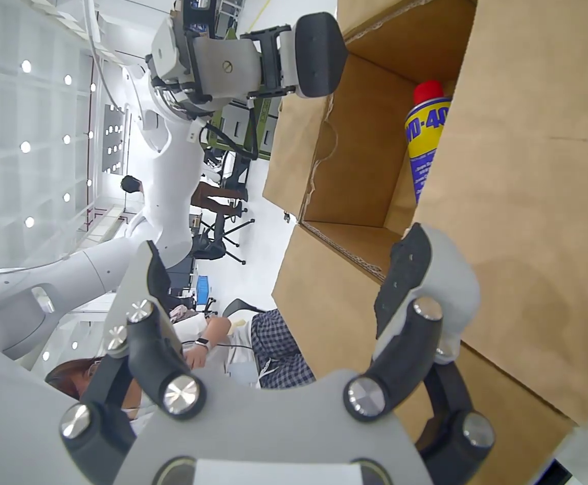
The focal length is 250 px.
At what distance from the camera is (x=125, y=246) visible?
0.421 m

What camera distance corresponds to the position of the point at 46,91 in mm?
3802

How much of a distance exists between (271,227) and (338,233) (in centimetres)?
211.0

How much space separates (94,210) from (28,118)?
85.17 inches

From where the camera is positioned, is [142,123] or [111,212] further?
[111,212]

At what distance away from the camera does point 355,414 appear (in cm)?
5.7

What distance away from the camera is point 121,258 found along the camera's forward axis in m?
0.420

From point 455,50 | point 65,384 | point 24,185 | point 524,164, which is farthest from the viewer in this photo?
point 24,185

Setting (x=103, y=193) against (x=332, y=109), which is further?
(x=103, y=193)

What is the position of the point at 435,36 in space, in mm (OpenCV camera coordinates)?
(149, -216, 235)

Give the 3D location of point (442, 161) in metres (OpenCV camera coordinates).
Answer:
(0.096, -0.052, 0.155)

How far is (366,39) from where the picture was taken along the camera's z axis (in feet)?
0.835

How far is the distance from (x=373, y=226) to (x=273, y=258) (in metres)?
1.916

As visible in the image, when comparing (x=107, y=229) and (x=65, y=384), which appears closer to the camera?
(x=65, y=384)

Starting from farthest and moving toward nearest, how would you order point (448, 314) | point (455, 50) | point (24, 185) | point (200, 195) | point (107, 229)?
point (107, 229)
point (24, 185)
point (200, 195)
point (455, 50)
point (448, 314)

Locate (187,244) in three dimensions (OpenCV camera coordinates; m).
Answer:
(-0.177, 0.003, 0.395)

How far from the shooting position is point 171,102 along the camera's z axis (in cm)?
21.9

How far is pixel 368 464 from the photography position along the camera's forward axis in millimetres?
52

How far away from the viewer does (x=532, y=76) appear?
4.40 inches

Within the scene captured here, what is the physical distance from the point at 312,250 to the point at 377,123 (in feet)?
0.624

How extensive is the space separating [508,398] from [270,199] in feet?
1.199

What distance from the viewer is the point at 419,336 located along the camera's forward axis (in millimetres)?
70

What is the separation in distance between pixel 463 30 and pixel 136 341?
0.344 meters
